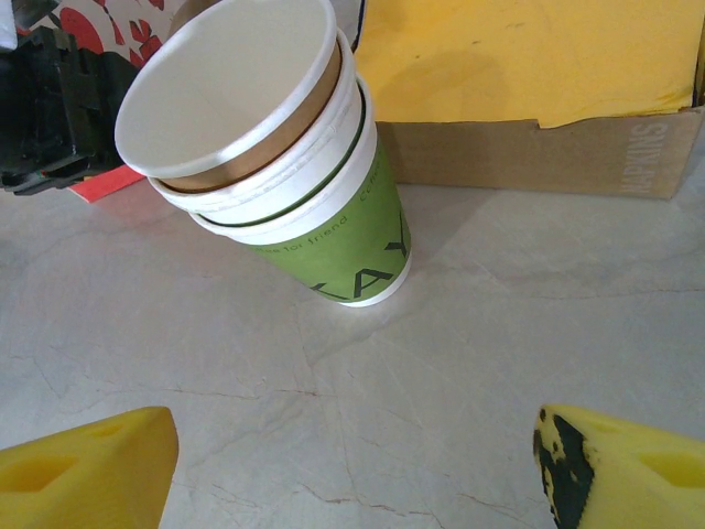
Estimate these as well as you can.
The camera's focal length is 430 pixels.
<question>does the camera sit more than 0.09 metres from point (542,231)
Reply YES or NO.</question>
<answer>YES</answer>
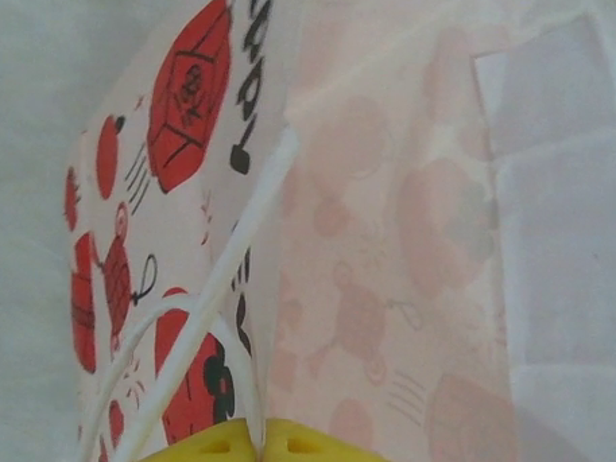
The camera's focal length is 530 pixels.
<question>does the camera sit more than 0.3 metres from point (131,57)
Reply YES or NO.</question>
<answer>YES</answer>
